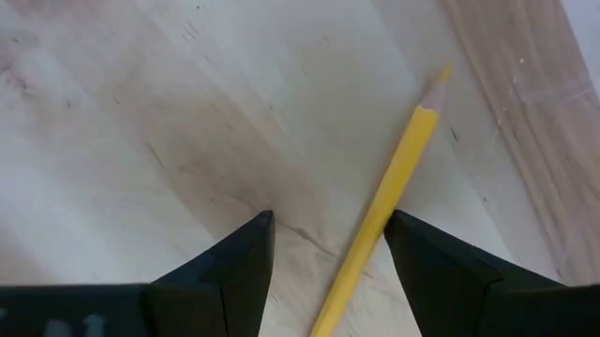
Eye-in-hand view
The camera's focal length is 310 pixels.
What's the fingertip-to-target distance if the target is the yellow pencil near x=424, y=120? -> Around 48 millimetres to the yellow pencil near x=424, y=120.
